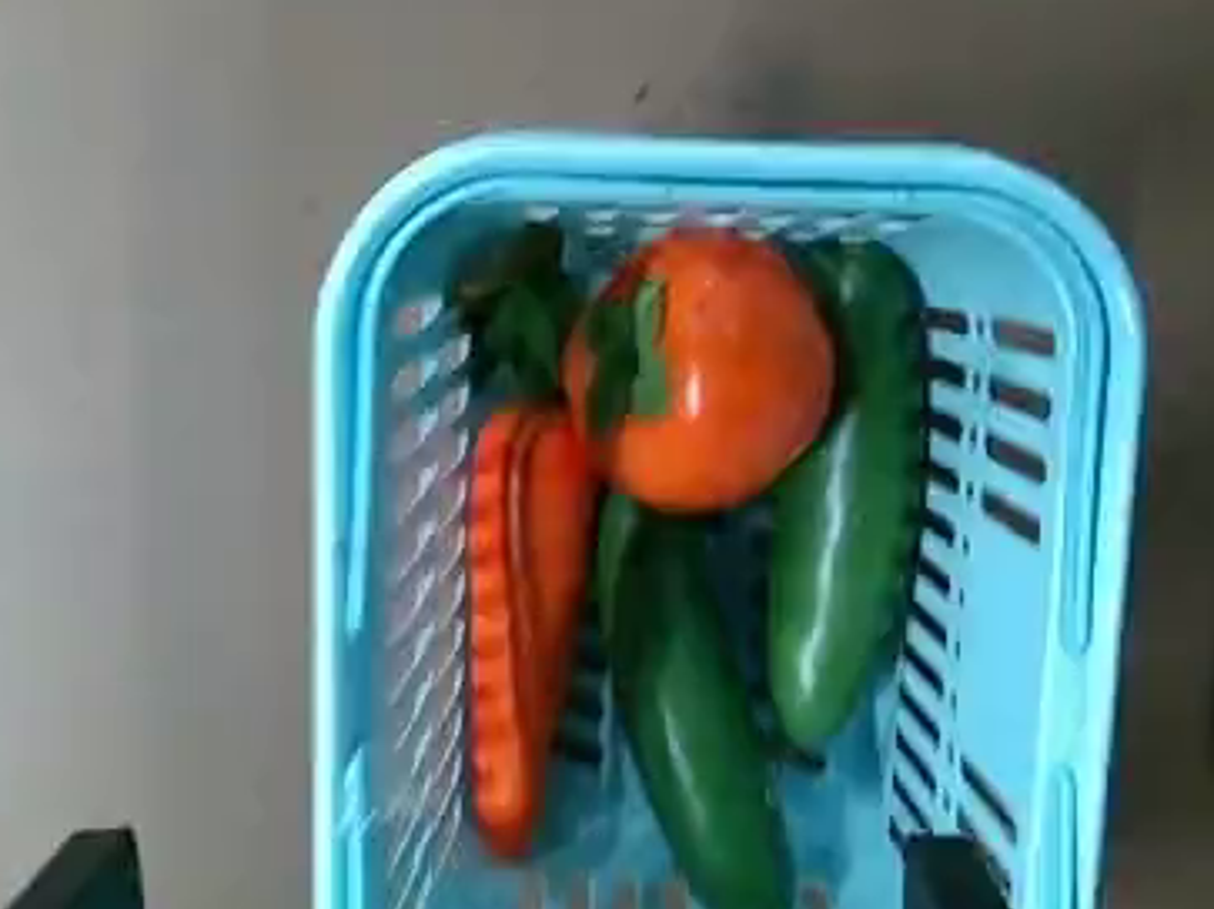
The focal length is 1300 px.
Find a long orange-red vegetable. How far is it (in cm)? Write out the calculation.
Location: (523, 589)
Edges: (466, 629), (573, 629)
Span in pixels = 573 - 466 = 107 px
True span: about 3.8 cm
Distance = focal length * true span / span in pixels = 1300 * 3.8 / 107 = 46.2 cm
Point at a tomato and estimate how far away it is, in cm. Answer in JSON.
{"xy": [707, 369], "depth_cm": 37.6}
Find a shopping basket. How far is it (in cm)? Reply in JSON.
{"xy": [1068, 589], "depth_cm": 32.7}
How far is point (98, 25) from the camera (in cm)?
44.2
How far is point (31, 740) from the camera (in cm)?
48.0
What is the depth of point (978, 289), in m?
0.38
